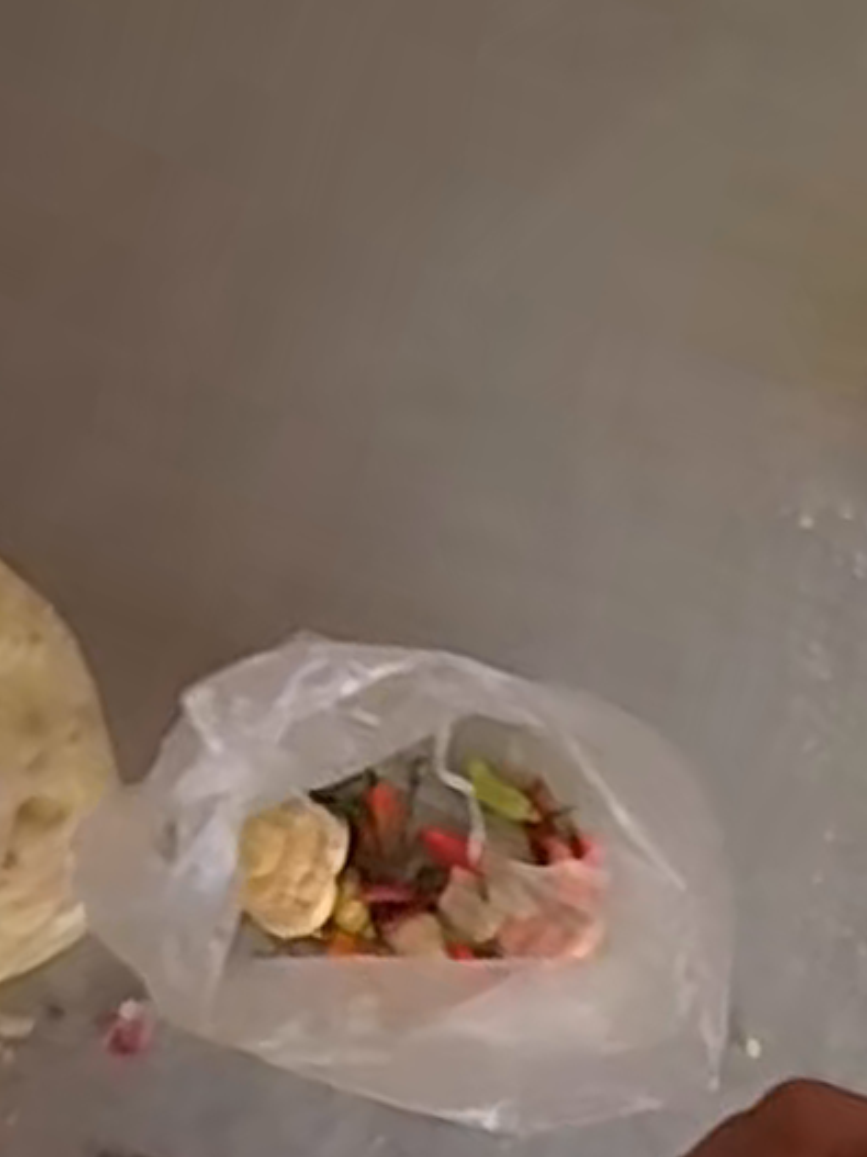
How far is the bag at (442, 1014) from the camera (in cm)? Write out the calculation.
Opposite edges: (86, 825), (728, 1023)
Actual span ≈ 18.0 cm
Span in the image = sqrt((728 - 86)^2 + (1023 - 825)^2) = 672 px
Focal length ≈ 1770 px
Distance = focal length * actual span / span in the image = 1770 * 18.0 / 672 = 47.4 cm
